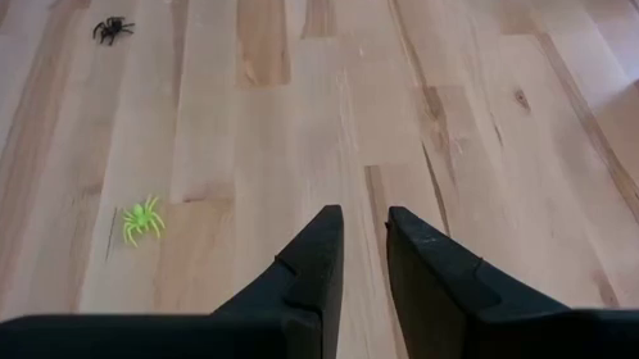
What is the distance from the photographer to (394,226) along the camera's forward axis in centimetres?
9.6

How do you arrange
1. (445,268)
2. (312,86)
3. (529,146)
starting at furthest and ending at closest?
(312,86) → (529,146) → (445,268)

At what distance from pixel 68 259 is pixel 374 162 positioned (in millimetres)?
202

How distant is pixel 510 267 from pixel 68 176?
29.3 cm

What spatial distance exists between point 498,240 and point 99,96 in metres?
0.305

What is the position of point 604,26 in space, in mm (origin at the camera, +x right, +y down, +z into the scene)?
(244, -131, 340)

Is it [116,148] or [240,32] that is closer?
[116,148]

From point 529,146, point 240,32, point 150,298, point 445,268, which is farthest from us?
point 240,32

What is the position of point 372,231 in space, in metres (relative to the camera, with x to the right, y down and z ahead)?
(0.033, 0.032, 0.261)

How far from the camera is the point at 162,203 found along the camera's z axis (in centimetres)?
27.6

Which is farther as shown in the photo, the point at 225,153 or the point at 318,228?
the point at 225,153

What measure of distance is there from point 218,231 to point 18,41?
262mm

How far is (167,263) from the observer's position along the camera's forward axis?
257 millimetres

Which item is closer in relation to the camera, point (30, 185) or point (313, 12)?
point (30, 185)

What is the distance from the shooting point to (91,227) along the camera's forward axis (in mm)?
270

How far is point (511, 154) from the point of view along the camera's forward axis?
28.4 centimetres

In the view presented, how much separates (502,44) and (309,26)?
0.531 ft

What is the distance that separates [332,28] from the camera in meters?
0.350

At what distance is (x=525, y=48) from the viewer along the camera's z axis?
0.331 meters

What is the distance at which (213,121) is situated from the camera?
1.007 ft

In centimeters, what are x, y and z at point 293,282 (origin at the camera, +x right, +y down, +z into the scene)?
(-0.4, 1.6, 6.8)

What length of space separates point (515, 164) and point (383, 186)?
9.3 cm

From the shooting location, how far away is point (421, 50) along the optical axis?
1.096ft
